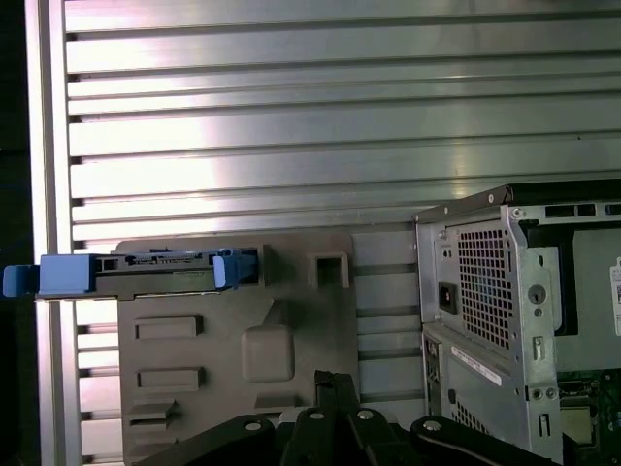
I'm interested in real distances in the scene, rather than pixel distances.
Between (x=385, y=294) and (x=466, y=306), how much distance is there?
87mm

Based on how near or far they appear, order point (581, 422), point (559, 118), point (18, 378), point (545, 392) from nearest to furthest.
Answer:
1. point (545, 392)
2. point (581, 422)
3. point (559, 118)
4. point (18, 378)

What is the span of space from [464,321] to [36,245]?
1.259 feet

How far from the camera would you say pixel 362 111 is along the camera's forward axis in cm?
36.8

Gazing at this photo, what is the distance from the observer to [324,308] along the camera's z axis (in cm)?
35.6

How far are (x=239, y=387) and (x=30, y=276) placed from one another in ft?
0.679

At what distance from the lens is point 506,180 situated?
0.369m

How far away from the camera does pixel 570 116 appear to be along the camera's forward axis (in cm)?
37.3

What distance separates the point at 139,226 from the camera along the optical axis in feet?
1.179

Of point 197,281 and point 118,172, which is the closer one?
point 197,281

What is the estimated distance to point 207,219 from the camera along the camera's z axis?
36.1 cm

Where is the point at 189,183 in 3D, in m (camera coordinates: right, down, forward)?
(-0.114, -0.051, 0.362)

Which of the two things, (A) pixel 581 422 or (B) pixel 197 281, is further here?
(A) pixel 581 422

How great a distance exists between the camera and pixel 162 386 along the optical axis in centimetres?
33.8

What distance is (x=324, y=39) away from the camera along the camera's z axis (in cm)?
36.9

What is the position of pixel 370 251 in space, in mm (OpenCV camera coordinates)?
(56, 13, 363)

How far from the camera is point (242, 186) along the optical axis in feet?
1.190

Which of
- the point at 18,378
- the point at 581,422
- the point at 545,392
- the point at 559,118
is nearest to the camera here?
the point at 545,392

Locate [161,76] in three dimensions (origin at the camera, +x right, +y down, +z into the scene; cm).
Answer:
(-14.3, -15.5, 36.4)

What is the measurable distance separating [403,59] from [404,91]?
0.104ft

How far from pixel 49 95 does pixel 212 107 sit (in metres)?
0.156

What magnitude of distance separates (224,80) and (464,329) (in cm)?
30.7

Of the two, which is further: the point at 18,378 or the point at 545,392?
the point at 18,378
